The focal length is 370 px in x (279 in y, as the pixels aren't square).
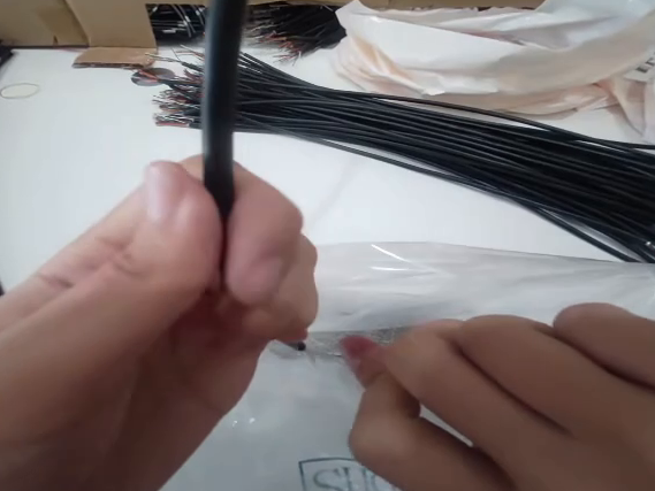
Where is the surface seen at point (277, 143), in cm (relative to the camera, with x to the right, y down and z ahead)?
(-4.9, -13.0, 33.9)

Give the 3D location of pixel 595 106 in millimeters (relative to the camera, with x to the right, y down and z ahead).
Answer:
(290, -200, 395)

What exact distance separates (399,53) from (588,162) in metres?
0.215

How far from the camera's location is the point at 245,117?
0.341 meters

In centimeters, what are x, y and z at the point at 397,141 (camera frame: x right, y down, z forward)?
(6.4, -12.7, 32.8)

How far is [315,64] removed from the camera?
0.427 meters

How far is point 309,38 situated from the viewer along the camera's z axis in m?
0.435

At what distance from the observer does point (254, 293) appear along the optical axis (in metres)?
0.063

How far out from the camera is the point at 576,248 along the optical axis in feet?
0.971

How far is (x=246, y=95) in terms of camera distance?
34.5 cm

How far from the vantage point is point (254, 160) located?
32.7cm

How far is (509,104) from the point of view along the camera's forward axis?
1.239 ft

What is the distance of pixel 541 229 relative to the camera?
30.1cm
